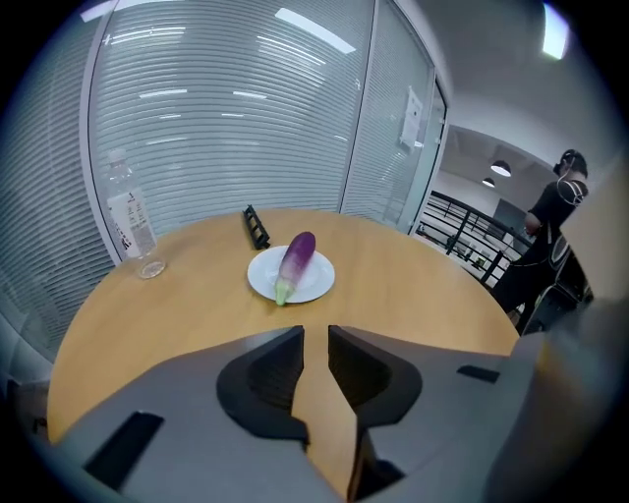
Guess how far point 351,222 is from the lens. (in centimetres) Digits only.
59

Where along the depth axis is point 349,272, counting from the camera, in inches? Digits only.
13

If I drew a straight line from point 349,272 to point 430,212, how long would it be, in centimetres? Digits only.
302

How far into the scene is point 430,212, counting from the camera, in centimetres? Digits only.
234

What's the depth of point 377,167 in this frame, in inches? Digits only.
37

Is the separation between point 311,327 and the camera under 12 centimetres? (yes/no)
no

